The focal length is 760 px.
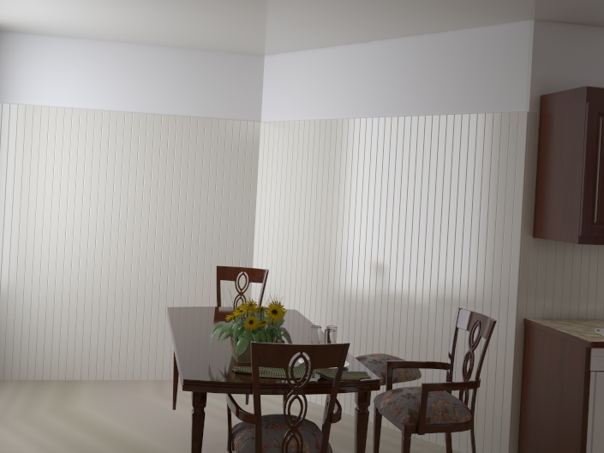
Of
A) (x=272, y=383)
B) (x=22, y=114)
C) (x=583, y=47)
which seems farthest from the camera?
(x=22, y=114)

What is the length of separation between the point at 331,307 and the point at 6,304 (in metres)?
2.30

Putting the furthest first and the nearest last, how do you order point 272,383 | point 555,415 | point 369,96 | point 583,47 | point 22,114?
point 22,114 → point 369,96 → point 583,47 → point 555,415 → point 272,383

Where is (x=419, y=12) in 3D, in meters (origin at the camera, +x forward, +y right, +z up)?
(4.05, 0.64, 1.16)

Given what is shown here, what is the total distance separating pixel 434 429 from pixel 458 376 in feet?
4.24

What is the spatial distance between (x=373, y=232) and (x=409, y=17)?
4.60 feet

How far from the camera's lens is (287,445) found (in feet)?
8.53

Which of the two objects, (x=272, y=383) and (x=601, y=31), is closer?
(x=272, y=383)

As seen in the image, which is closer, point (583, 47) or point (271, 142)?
point (583, 47)

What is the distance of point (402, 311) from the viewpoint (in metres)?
4.71

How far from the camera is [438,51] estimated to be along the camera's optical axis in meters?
4.53

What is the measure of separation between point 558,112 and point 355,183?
4.83 feet

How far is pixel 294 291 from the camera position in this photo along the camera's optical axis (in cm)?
540

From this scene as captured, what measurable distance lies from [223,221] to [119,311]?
99cm

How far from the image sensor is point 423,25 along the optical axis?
4356 millimetres

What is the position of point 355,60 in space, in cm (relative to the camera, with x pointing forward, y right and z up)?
(501, 35, 111)

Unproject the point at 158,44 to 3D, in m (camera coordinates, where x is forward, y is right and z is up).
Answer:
(5.42, -1.04, 1.32)

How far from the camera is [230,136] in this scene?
563cm

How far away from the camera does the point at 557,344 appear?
3.84 m

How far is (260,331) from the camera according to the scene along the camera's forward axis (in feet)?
9.90

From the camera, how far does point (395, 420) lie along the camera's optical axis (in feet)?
10.5

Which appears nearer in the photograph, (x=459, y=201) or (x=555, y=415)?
(x=555, y=415)

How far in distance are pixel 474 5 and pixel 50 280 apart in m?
3.46
